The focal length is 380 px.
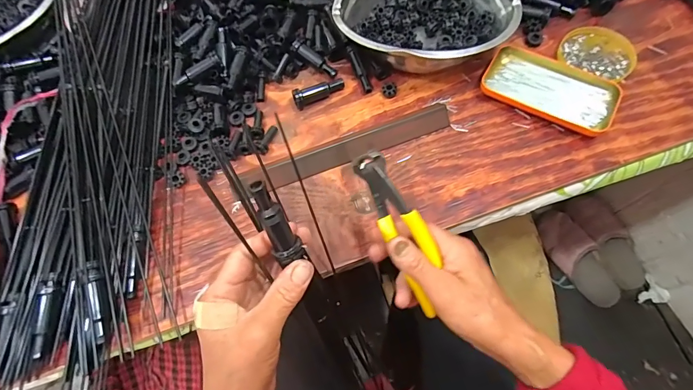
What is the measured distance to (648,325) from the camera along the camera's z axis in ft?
3.601

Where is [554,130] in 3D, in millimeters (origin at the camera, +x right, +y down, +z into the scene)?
(240, -75, 452)

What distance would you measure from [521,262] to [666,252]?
0.403 m

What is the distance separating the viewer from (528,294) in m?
1.006

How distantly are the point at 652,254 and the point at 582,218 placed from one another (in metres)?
0.185

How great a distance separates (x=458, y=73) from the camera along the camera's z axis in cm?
48.9

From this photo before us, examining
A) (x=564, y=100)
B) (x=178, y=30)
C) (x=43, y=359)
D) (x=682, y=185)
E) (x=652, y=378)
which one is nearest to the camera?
(x=43, y=359)

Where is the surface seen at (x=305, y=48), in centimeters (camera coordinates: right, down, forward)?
(-5.3, -19.0, 48.5)

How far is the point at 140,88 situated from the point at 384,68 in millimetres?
309

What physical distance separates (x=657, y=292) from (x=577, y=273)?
0.709ft

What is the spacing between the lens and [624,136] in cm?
44.7

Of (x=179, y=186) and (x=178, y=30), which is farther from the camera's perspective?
(x=178, y=30)

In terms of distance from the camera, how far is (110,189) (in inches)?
16.03

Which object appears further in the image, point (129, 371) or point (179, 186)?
point (129, 371)

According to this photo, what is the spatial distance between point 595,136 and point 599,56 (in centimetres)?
12.1

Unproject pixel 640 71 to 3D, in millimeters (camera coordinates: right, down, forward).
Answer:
(352, -150, 471)

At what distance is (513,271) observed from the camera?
1.003m

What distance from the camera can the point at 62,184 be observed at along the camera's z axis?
1.313ft

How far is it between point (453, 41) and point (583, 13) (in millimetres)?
188

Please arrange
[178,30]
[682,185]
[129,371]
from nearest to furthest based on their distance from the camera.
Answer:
[178,30] < [129,371] < [682,185]

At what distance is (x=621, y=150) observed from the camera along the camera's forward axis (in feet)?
1.453

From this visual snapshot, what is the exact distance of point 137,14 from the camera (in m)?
0.499

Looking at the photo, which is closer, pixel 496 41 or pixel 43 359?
pixel 43 359
